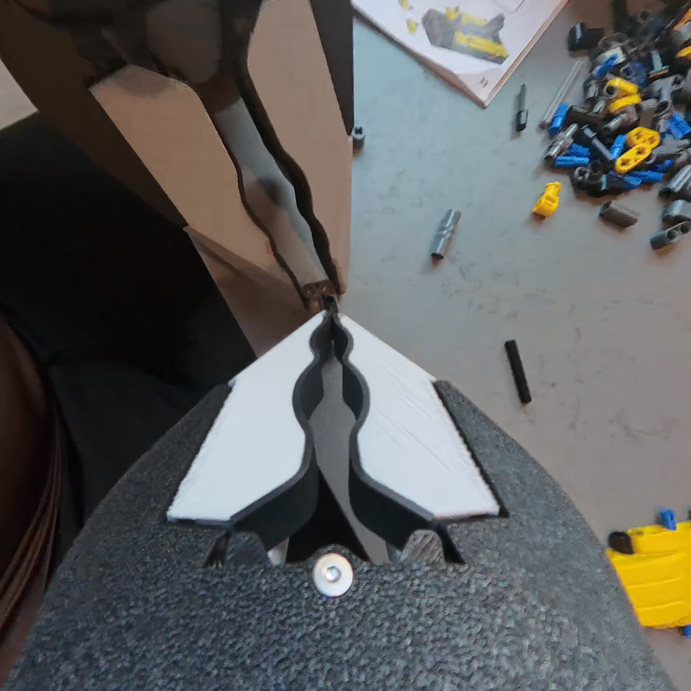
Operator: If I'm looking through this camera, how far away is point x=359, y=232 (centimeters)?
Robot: 17.5 cm
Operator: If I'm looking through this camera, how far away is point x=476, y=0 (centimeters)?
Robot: 19.2 cm
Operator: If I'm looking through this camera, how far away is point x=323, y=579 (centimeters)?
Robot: 5.3 cm
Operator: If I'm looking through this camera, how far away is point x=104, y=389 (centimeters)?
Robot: 25.7 cm
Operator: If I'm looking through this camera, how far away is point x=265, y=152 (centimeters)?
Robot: 17.6 cm
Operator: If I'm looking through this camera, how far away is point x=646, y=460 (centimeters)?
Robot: 17.0 cm
